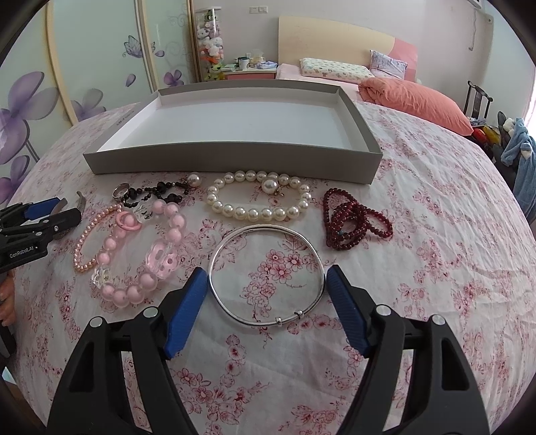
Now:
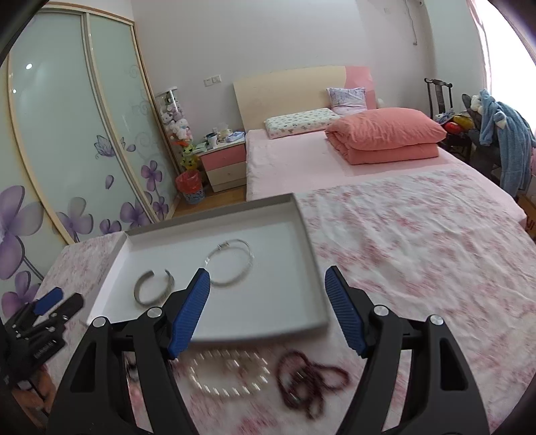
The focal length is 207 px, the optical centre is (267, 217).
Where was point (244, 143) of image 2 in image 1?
[274, 73]
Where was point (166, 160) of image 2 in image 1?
[190, 73]
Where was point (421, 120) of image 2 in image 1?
[454, 109]
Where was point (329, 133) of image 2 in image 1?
[362, 87]
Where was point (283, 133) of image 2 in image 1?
[317, 74]
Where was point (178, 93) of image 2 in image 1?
[220, 14]
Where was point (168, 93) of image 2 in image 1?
[209, 11]
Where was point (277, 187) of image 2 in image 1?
hidden
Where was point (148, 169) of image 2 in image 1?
[171, 77]
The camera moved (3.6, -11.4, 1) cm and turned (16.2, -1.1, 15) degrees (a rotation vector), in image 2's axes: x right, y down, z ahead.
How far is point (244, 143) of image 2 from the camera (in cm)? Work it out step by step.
Match in image 1: (274, 73)
Lens distortion: too large to triangulate
Depth ~ 180.5 cm
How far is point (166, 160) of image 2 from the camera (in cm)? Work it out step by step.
Match in image 1: (190, 73)
Lens distortion: too large to triangulate
Depth ~ 197.9 cm
